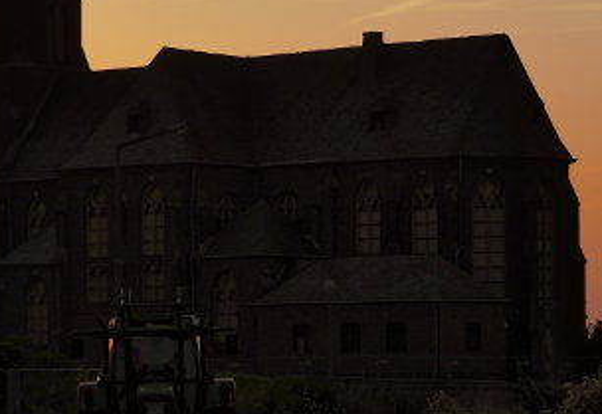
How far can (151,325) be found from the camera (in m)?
39.9

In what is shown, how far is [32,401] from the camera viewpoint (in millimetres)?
66611

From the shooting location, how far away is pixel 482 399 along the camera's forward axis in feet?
263

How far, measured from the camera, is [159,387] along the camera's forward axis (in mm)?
38783

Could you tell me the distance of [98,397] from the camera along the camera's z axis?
38.3m

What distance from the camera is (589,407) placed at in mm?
43625

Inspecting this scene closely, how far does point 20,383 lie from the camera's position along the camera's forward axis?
64.6 m

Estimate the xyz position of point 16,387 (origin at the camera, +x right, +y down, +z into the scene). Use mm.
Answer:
(-7572, 4797, 61538)

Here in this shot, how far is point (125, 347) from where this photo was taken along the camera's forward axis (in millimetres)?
39369

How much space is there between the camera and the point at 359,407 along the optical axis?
74112mm
